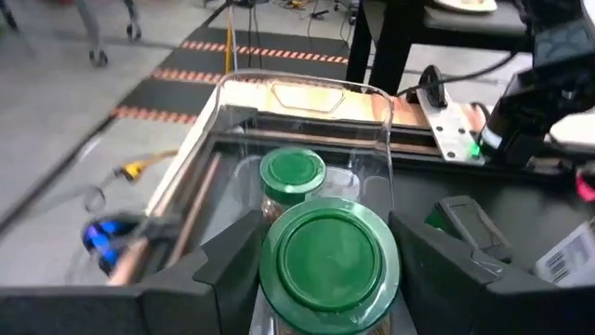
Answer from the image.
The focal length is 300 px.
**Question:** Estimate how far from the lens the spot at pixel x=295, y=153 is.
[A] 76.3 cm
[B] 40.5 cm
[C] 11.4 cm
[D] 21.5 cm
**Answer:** D

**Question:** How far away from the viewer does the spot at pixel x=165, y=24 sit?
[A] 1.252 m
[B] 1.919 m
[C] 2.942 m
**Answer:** C

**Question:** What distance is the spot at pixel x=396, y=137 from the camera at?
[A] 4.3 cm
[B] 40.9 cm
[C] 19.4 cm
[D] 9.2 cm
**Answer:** B

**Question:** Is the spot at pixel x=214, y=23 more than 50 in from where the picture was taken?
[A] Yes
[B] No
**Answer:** A

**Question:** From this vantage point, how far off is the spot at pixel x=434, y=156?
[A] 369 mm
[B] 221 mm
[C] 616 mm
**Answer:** A

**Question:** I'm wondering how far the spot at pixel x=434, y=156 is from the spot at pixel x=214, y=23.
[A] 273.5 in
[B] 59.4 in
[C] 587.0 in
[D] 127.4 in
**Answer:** D

